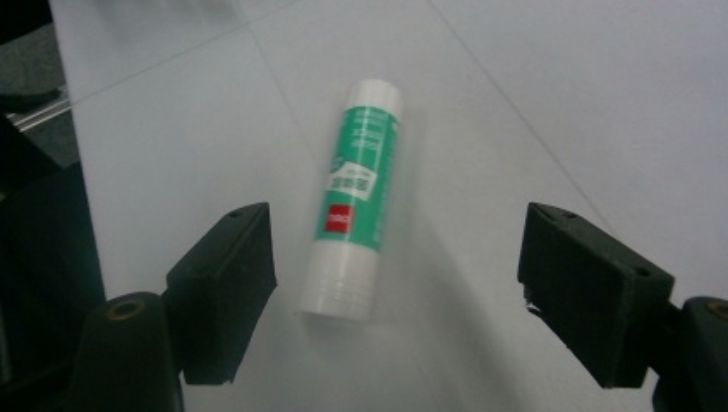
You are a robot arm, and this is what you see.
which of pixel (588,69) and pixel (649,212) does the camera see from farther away Farther: pixel (588,69)
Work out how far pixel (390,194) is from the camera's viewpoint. Depth: 6.4 inches.
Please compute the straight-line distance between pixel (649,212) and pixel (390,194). My estimate is 4.0 inches.
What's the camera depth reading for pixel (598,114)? Depth: 6.4 inches.
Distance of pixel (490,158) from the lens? Roughly 6.4 inches from the viewpoint.
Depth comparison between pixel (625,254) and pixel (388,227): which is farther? My answer is pixel (388,227).
